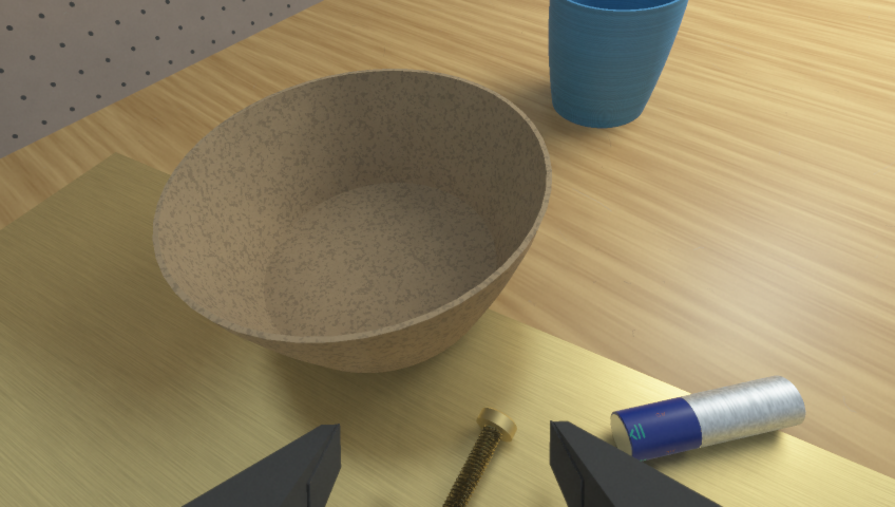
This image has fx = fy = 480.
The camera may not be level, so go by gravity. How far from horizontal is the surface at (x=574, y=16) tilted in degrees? 89 deg.
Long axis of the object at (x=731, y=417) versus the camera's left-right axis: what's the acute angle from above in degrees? 11 deg.
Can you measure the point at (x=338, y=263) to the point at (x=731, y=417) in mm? 180 millimeters.
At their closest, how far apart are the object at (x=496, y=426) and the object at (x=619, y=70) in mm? 198 millimeters.
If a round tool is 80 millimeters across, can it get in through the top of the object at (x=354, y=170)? Yes.
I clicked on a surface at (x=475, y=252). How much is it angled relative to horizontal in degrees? 0 deg.
